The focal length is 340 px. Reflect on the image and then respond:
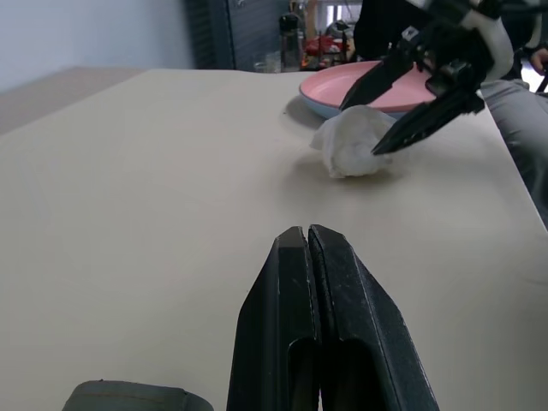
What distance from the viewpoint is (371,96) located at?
0.309 meters

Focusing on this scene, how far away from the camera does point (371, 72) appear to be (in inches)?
11.95

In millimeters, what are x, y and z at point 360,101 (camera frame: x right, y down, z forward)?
(80, -98, 311)

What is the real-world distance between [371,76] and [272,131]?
0.130m

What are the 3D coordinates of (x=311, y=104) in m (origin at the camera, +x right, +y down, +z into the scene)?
(0.044, -0.122, 0.401)

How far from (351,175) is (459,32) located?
5.10 inches

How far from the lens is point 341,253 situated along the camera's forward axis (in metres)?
0.075

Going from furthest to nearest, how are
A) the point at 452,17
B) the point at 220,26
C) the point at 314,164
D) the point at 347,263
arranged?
the point at 220,26 > the point at 314,164 > the point at 452,17 > the point at 347,263

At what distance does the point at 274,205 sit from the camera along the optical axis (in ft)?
0.886

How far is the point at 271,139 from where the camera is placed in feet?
1.227

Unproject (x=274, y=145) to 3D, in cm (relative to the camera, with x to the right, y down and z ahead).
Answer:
(0.0, -6.6, 36.1)

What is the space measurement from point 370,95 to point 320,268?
27.5 cm

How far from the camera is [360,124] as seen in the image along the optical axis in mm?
276

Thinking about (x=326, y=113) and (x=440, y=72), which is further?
(x=326, y=113)

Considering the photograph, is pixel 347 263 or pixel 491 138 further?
pixel 491 138

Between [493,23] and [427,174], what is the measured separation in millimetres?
119

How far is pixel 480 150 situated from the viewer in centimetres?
32.7

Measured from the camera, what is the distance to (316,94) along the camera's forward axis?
0.458 meters

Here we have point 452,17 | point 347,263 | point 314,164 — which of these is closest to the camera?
point 347,263

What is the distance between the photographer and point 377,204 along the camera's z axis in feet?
0.867

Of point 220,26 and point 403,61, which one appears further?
point 220,26

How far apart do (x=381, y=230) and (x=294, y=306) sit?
19.0 cm
